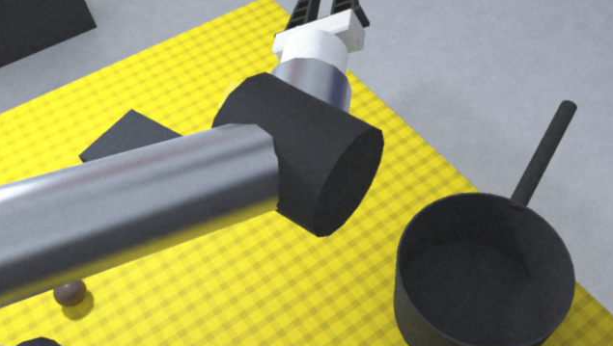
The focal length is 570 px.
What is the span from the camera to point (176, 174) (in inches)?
14.80

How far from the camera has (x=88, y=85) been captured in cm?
101.4

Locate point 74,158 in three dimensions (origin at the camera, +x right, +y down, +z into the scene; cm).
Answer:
(-36.1, -2.2, 91.7)

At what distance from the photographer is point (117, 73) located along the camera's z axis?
3.371 feet

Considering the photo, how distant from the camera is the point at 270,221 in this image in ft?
2.695

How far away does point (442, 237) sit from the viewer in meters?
0.762

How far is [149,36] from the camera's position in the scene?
92.65 inches

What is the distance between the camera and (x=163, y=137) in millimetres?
829

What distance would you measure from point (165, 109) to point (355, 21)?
0.545 m

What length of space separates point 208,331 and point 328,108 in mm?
420

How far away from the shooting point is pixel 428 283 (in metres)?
0.740

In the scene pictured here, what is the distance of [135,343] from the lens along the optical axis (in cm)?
72.7

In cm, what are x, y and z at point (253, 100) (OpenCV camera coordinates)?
(-3.9, -5.3, 42.2)

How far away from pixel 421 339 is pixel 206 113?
522 millimetres

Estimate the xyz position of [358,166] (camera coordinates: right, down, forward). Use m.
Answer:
(0.039, -0.005, 0.424)
